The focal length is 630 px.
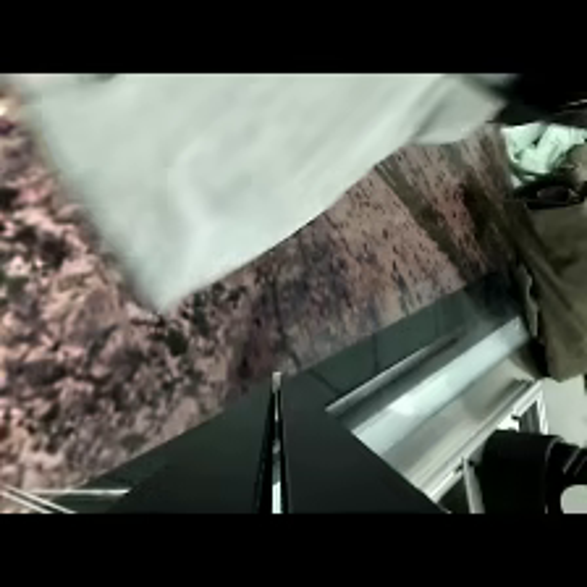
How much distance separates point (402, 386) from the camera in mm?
644

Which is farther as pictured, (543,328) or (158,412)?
(543,328)

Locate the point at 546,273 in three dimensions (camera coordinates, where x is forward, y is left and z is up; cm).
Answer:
(82.4, -35.8, 3.9)

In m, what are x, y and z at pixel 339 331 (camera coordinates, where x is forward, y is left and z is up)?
(0.569, -0.059, -0.025)

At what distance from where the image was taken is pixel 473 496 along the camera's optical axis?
0.703 m

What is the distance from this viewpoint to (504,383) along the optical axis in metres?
0.826

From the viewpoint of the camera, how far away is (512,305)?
840 mm

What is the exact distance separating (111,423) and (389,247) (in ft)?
1.120

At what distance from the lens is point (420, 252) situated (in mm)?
669

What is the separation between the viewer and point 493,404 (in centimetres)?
79.3

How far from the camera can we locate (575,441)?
101.0cm

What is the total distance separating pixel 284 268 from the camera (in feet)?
1.684

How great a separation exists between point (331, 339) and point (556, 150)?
509mm

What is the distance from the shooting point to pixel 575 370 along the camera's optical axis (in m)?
0.909

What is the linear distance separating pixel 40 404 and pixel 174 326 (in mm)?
106

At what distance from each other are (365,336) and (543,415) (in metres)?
0.422

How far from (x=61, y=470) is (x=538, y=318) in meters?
0.701

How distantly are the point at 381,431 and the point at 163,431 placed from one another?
260mm

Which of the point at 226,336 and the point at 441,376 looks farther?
the point at 441,376

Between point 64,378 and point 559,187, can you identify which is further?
point 559,187

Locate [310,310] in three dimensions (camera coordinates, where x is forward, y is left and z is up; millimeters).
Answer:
(540, -32, -6)
